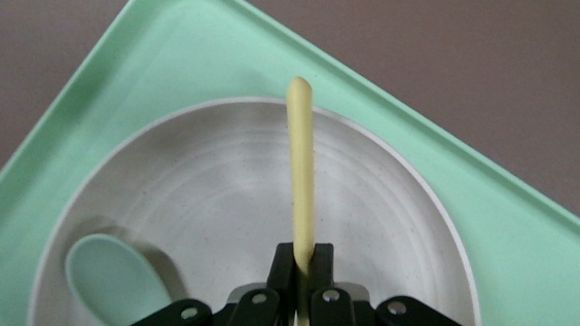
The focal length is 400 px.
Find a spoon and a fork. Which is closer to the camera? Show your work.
Spoon: at (114, 279), depth: about 19.0 cm
Fork: at (299, 161), depth: about 13.1 cm
Depths: 13.1 < 19.0
Closer to the camera: fork
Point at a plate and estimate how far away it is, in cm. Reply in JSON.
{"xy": [206, 191], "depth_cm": 20.5}
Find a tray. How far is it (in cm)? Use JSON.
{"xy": [175, 27], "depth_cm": 22.5}
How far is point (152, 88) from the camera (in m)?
0.220
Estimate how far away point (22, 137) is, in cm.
22.2
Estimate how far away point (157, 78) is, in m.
0.220
